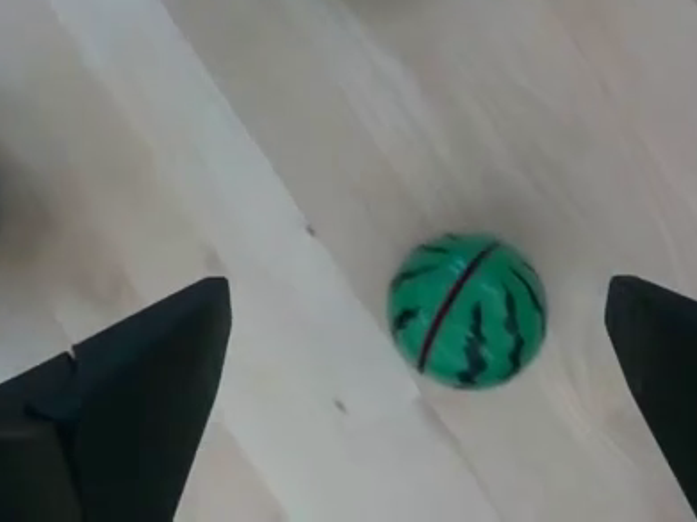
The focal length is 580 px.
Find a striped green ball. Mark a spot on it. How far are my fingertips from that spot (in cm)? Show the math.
Where the fingertips would meet: at (425, 307), depth ~ 11.0 cm
Striped green ball: at (469, 310), depth ~ 19.8 cm
Forward = object depth - fingertip depth = 19.8 - 11.0 = 8.8 cm
Right of the fingertips ~ 2.3 cm
Down from the fingertips ~ 1.7 cm
Straight-line distance = sqrt(forward**2 + right**2 + down**2) = sqrt(8.8**2 + 2.3**2 + 1.7**2) = 9.3 cm
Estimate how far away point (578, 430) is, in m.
0.254
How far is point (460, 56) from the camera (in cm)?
24.3
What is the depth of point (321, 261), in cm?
26.2
